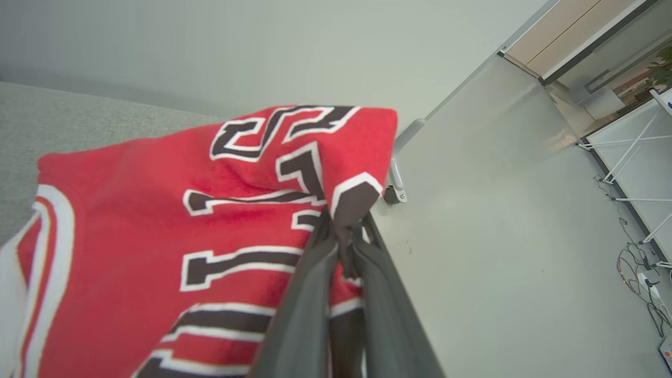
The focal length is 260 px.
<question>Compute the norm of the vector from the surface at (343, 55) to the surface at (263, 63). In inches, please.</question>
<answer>Approximately 6.6 inches.</answer>
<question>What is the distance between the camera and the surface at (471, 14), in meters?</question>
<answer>The surface at (471, 14) sits about 0.519 meters away.</answer>
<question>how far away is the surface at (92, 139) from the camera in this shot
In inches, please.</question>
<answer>Roughly 8.3 inches from the viewpoint.</answer>
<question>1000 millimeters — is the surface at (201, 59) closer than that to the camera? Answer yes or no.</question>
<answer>Yes.</answer>
